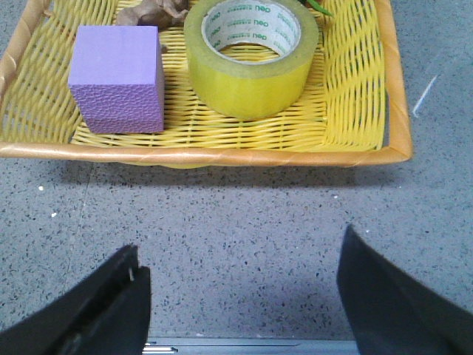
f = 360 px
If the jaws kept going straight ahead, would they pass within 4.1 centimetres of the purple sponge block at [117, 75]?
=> No.
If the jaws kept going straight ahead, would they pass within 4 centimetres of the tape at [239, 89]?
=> Yes.
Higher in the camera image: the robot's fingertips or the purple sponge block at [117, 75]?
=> The purple sponge block at [117, 75].
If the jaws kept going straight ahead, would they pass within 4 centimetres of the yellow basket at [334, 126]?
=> No.
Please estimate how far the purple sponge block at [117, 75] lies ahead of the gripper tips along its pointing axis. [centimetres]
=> Approximately 16.4 centimetres.
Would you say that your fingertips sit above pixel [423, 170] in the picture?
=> No.
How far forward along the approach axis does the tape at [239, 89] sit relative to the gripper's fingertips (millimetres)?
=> Approximately 191 millimetres.
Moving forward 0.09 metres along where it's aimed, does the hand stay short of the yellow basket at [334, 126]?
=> Yes.
